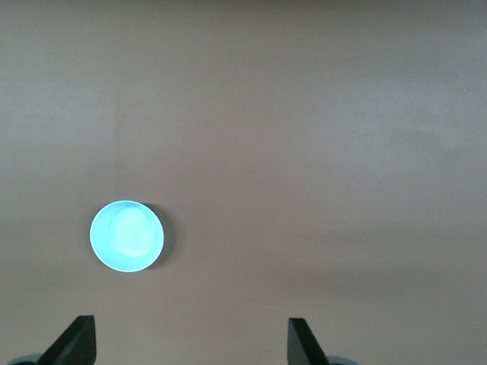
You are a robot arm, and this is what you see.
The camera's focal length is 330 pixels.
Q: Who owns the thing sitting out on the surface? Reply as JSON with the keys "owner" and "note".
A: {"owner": null, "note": "The photo can't show who owns it."}
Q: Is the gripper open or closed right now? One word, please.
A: Open
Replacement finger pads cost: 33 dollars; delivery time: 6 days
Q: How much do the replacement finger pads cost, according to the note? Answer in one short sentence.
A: The replacement finger pads cost 33 dollars.
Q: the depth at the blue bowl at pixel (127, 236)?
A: about 0.576 metres
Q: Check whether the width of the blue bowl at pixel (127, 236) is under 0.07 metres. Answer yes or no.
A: no
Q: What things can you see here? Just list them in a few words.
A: Light blue bowl or cup, two dark gripper fingers, plain greyish surface
